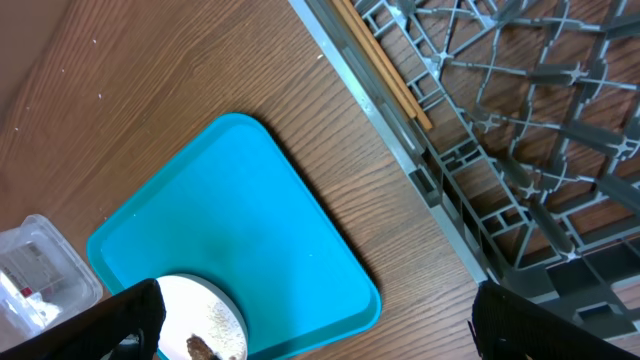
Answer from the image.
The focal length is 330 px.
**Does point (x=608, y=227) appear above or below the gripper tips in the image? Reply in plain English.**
In the image, point (x=608, y=227) is above the gripper tips.

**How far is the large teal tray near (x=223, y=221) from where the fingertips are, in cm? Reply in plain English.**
35.4 centimetres in a straight line.

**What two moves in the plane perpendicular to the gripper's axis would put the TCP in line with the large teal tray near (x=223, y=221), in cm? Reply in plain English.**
Move 12.5 centimetres left and 15.7 centimetres down.

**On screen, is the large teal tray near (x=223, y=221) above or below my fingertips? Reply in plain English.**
The large teal tray near (x=223, y=221) appears above the fingertips in the image.

